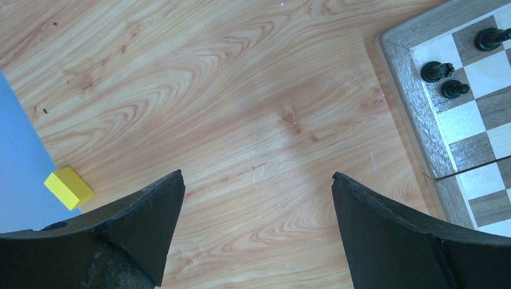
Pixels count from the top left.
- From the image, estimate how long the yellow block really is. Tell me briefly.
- Somewhere around 55 mm.
